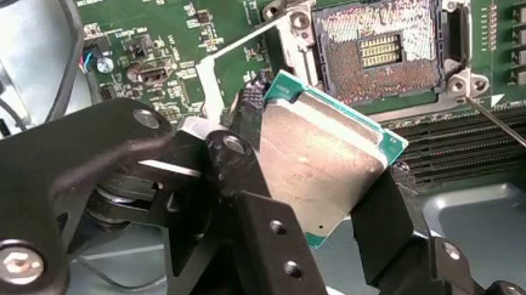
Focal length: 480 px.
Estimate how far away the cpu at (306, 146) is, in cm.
14.7
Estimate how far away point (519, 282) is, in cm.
22.1
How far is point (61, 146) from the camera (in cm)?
8.8
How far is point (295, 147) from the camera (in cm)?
14.2
